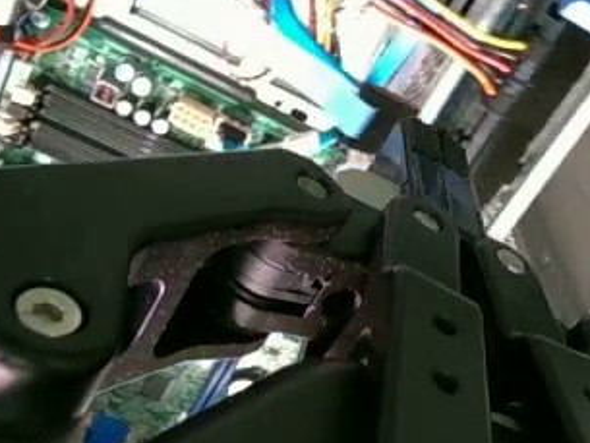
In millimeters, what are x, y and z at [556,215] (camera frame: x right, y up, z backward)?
(121, 3, -345)

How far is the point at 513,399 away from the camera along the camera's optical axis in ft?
0.33

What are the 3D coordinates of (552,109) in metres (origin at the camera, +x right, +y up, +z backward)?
(0.077, 0.033, -0.221)

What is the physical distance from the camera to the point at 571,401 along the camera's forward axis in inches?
3.52

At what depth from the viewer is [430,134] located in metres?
0.16

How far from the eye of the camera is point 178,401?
47.5cm

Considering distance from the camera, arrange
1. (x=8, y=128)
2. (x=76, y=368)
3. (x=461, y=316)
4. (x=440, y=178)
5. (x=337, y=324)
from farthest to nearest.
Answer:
(x=8, y=128) → (x=440, y=178) → (x=337, y=324) → (x=461, y=316) → (x=76, y=368)

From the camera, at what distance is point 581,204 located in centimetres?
32.6

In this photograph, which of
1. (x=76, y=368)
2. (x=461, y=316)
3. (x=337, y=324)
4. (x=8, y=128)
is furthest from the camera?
(x=8, y=128)

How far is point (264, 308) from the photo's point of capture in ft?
0.37

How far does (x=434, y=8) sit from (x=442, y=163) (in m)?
0.07

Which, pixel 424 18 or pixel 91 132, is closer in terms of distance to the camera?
pixel 424 18

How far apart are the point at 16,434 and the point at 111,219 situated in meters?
0.03

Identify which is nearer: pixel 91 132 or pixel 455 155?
pixel 455 155

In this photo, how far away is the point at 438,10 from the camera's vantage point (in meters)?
0.20

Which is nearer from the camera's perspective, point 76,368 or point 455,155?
point 76,368

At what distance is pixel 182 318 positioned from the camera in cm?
11.0

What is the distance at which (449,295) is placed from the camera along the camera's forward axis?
3.92 inches

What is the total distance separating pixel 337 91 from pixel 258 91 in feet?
0.72

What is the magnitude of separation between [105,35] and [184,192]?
289 millimetres

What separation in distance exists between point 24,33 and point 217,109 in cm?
9.3

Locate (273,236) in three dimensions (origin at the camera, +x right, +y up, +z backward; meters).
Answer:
(-0.003, -0.002, -0.110)

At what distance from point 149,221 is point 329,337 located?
0.127 ft
